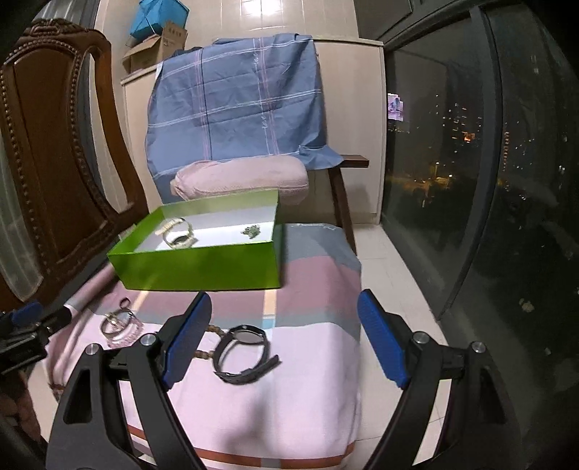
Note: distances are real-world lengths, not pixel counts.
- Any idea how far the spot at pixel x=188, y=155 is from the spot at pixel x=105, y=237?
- 79.9 cm.
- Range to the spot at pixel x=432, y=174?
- 72.2 cm.
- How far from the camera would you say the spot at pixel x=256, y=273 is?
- 27.8 cm.
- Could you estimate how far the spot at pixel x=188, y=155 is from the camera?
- 99.1 cm.
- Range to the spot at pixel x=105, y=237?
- 31.7 cm.
